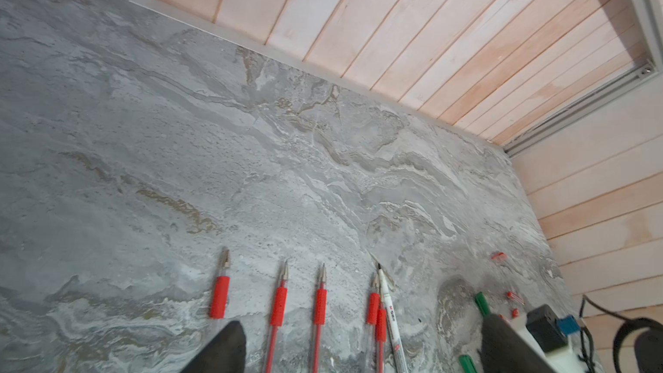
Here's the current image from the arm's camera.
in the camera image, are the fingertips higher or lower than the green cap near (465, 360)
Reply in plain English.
In the camera image, the fingertips appear higher than the green cap near (465, 360).
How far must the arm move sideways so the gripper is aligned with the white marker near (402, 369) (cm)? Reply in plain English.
To be in line with the white marker near (402, 369), the fingertips should slide 4.0 cm to the right.
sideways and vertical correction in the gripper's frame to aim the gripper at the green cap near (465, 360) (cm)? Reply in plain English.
Aligning the claw with the green cap near (465, 360) in gripper coordinates takes 12.8 cm to the right and 28.6 cm down.
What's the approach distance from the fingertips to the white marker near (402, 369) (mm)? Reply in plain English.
In the pointing direction, the distance still to close between the jaws and the white marker near (402, 369) is 119 mm.
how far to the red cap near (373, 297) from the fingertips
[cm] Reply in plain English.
Measured from the fingertips, the red cap near (373, 297) is 24.6 cm away.
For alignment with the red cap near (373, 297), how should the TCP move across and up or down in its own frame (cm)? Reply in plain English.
Aligning the claw with the red cap near (373, 297) in the gripper's frame takes 1.0 cm to the right and 18.3 cm down.
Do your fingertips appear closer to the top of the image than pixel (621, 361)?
Yes.
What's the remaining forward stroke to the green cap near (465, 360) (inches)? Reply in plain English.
Moving straight along its axis, the tool tip reaches the level of the green cap near (465, 360) after 6.3 in.
